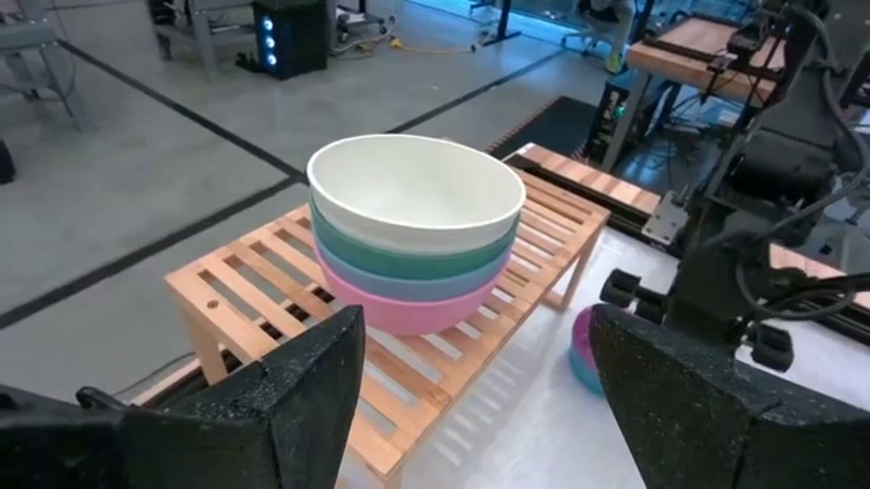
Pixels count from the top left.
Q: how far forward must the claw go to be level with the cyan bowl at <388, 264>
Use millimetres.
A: 151 millimeters.
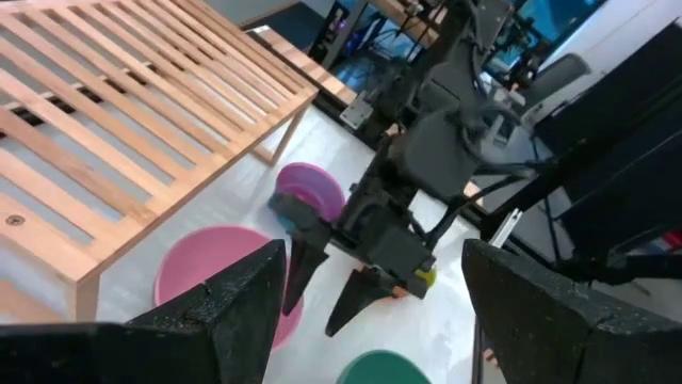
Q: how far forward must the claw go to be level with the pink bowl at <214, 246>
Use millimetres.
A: 255 millimeters.
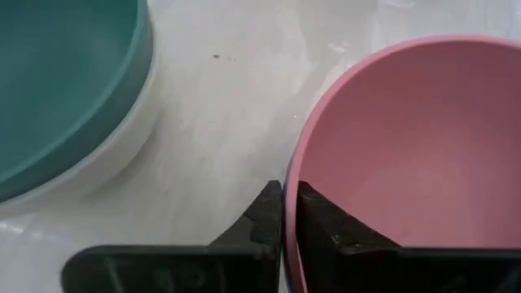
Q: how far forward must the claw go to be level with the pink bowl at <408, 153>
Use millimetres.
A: 38 millimeters.
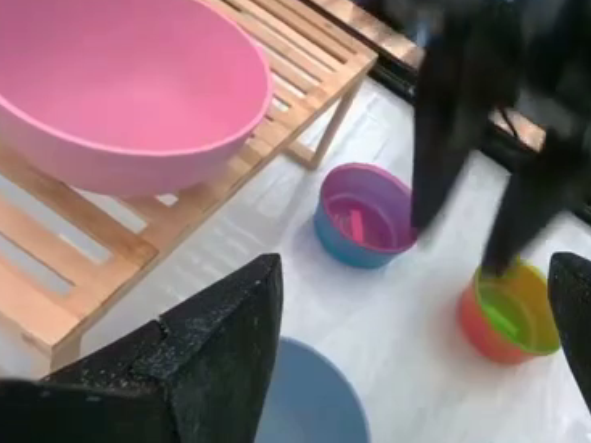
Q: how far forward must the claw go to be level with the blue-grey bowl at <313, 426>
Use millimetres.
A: 226 millimeters.
